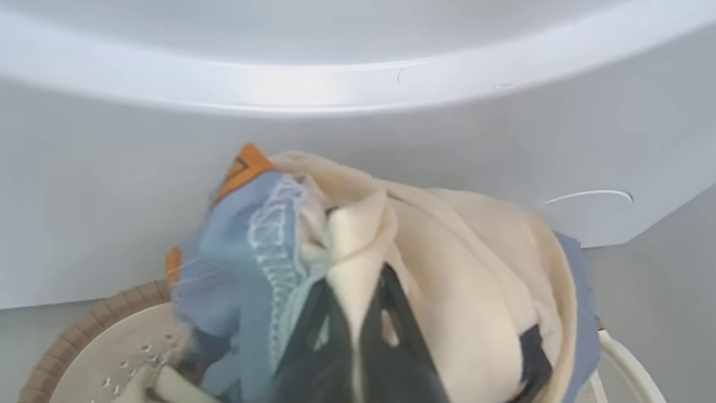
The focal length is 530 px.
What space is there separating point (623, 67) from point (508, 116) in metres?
0.047

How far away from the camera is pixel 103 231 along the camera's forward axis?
0.772 feet

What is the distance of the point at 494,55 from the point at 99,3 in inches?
5.32

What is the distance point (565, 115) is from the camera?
0.230 metres

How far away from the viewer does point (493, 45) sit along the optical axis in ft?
0.652

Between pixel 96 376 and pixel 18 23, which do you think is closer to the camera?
pixel 18 23

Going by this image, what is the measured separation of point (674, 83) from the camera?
22.2cm

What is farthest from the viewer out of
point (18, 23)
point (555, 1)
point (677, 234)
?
point (677, 234)

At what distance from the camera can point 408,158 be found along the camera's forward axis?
23.3cm

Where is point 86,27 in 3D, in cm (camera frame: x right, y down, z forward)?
(-7.7, -4.9, 15.0)

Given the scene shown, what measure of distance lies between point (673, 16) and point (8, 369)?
39.3 cm

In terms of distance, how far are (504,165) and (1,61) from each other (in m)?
0.207

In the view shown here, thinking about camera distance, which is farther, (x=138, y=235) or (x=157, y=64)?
(x=138, y=235)

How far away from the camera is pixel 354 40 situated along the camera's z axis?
0.598ft

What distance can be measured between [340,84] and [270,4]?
0.145 feet

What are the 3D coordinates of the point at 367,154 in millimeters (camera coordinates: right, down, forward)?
(3, -19, 223)

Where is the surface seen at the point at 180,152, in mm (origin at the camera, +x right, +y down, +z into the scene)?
(-65, -18, 197)

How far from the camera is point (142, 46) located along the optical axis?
16.1cm

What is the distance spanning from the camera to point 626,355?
0.254 metres

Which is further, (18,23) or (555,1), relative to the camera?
(555,1)

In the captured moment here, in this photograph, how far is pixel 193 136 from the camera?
0.630ft

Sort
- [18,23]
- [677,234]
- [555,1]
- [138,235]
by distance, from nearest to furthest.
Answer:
1. [18,23]
2. [555,1]
3. [138,235]
4. [677,234]

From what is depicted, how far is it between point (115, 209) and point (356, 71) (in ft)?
0.371
